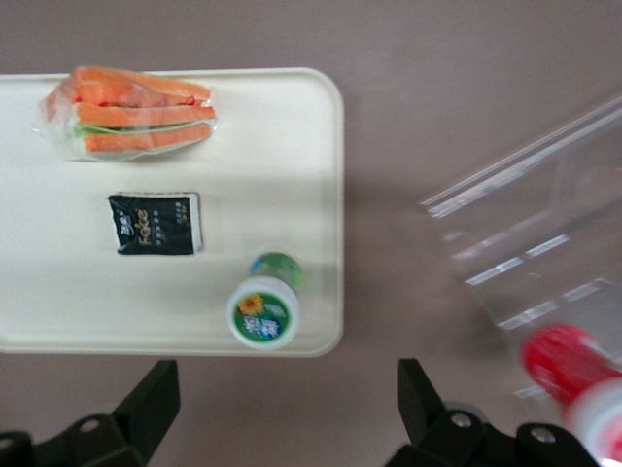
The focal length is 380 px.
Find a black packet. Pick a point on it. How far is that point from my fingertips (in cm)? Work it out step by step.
Where the fingertips would meet: at (291, 362), depth: about 15.5 cm
Black packet: at (155, 223), depth: about 32.3 cm
Ahead = object depth - fingertip depth = 32.3 - 15.5 = 16.8 cm
Right of the fingertips: about -12.9 cm
Down from the fingertips: about -6.3 cm
Straight-line distance = sqrt(ahead^2 + right^2 + down^2) = sqrt(16.8^2 + (-12.9)^2 + (-6.3)^2) = 22.1 cm
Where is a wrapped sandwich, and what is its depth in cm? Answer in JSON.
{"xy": [131, 112], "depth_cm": 25.0}
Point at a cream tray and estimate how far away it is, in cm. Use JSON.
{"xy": [321, 145], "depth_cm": 33.0}
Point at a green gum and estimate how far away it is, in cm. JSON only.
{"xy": [263, 311], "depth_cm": 28.1}
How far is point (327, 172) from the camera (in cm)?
33.6
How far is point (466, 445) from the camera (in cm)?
8.6
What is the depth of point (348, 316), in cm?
37.6
